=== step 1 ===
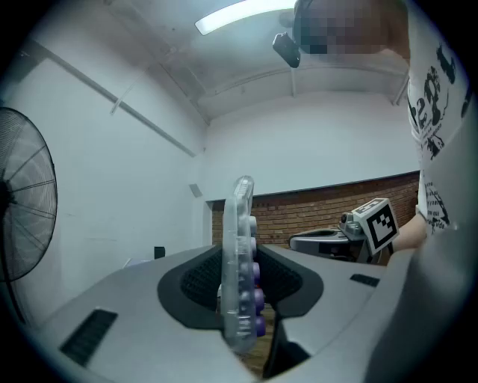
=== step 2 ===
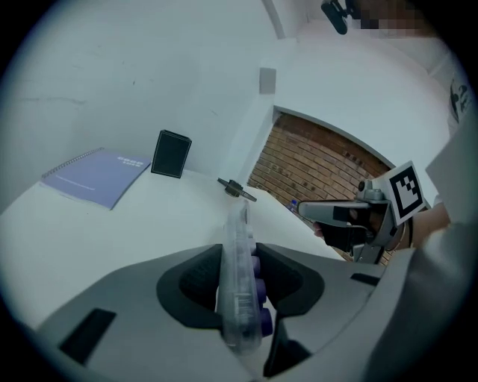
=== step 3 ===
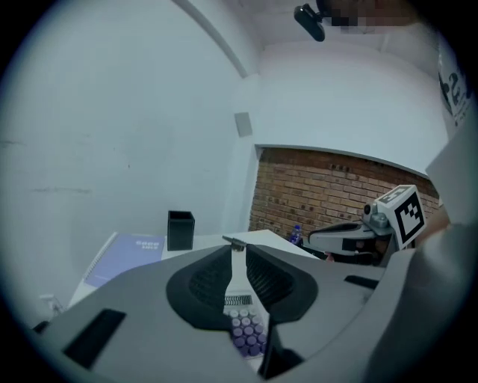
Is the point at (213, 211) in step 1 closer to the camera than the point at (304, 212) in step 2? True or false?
false
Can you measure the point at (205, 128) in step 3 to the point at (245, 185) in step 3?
approximately 64 centimetres
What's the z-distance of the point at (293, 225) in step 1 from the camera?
approximately 142 centimetres
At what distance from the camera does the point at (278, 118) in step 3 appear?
approximately 102 centimetres
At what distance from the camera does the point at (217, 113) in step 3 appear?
approximately 82 centimetres
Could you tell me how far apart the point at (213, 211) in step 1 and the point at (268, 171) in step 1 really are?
approximately 114 centimetres
